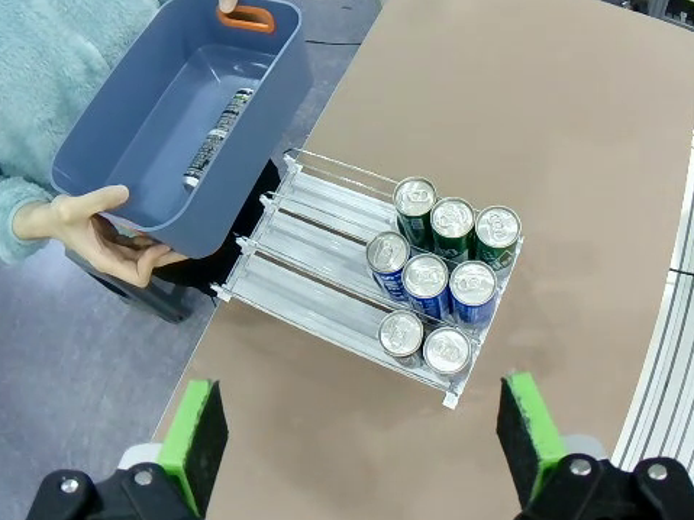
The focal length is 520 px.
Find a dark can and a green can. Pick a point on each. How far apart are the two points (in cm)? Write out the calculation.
Dark can: pixel (387, 249), depth ≈ 59.3 cm
Green can: pixel (452, 213), depth ≈ 59.2 cm
Offset in the image plane ≈ 8.6 cm
Depth offset = 59.3 - 59.2 = 0.1 cm
Total distance = √(offset in the image plane² + depth offset²) = √(8.6² + 0.1²) = 8.6 cm
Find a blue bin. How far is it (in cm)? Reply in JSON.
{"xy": [152, 112], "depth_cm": 61.5}
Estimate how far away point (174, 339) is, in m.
1.721
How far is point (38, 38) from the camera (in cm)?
48.7
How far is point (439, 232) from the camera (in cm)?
58.5
